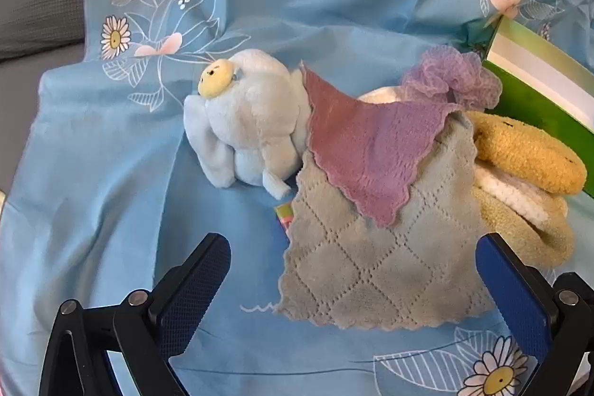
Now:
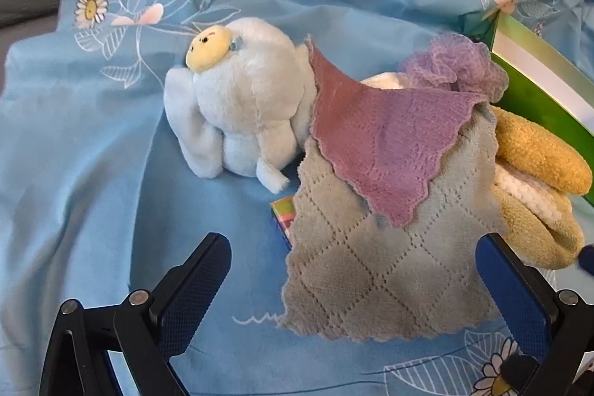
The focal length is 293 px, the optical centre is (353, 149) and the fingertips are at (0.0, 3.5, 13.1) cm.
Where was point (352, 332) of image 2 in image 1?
[338, 319]
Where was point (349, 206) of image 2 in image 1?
[340, 209]
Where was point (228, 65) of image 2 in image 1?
[231, 93]
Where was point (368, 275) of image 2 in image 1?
[356, 269]
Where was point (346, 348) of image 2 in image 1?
[336, 335]
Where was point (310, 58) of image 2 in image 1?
[303, 82]
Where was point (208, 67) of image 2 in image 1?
[215, 95]
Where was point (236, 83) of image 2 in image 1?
[239, 107]
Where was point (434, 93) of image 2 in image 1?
[414, 106]
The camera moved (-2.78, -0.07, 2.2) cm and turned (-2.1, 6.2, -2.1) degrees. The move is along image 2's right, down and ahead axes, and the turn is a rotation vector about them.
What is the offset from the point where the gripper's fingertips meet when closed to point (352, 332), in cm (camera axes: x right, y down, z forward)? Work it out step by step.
Same point in image 1: (338, 319)
Lens distortion: large, but it mostly cancels out here
With the camera's turn undone = (338, 319) rotated by (2.1, -6.2, 2.1) degrees = (301, 306)
Shift in x = 301 - 352 = -51 px
Pixels from centre = 301 - 353 = -52 px
Depth = (focal length · move right - pixels from centre · move ahead) / shift = (293 · (-2.78) - (-52) · 2.2) / (-51) = (-814.54 - (-114.4)) / (-51) = -700.14 / (-51) = 13.7 cm
Right of the camera ≈ -0.1 cm
Down from the camera ≈ 9.9 cm
From the fingertips = (right, down, depth) - fingertips = (-0.1, 9.9, 13.7) - (0.0, 3.5, 13.1) = (-0.1, 6.4, 0.6) cm
Would closing now pinch that exact spot? no
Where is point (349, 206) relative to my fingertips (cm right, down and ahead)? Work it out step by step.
Same point in image 1: (340, 209)
Lens distortion: small
With the camera's turn undone = (340, 209) rotated by (2.1, -6.2, 2.1) degrees = (306, 197)
Shift in x = 306 - 349 = -43 px
Pixels from centre = 306 - 353 = -47 px
Depth = (focal length · move right - pixels from centre · move ahead) / shift = (293 · (-2.78) - (-47) · 2.2) / (-43) = (-814.54 - (-103.4)) / (-43) = -711.14 / (-43) = 16.5 cm
Right of the camera = (x - centre x) · depth / focal length = (349 - 353) · 16.5 / 293 = -0.2 cm
Down from the camera = (y - centre y) · depth / focal length = (206 - 149) · 16.5 / 293 = 3.2 cm
From the fingertips = (right, down, depth) - fingertips = (-0.2, 3.2, 16.5) - (0.0, 3.5, 13.1) = (-0.2, -0.3, 3.4) cm
Would closing now pinch that exact spot? no
